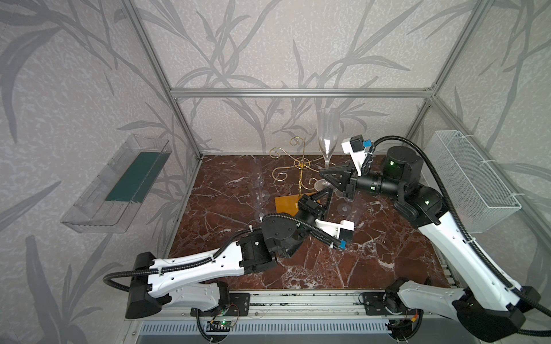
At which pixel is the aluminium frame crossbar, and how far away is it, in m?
(419, 92), 0.960 m
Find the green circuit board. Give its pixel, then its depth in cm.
(227, 323), 71.5 cm
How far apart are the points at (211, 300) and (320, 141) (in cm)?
53.9
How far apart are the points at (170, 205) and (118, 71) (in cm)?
57.9
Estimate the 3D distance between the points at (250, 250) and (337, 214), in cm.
60.8
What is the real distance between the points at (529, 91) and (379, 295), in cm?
78.4
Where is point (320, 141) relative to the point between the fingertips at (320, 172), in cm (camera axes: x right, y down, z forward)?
-0.8, -7.7, -5.1
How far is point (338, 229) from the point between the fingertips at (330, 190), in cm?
11.7
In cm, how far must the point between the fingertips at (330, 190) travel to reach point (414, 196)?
19.6
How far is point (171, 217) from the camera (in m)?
1.01
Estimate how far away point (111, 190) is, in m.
0.67
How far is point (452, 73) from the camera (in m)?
0.88
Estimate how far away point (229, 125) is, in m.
1.13
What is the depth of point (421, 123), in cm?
108.5
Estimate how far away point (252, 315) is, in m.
0.74
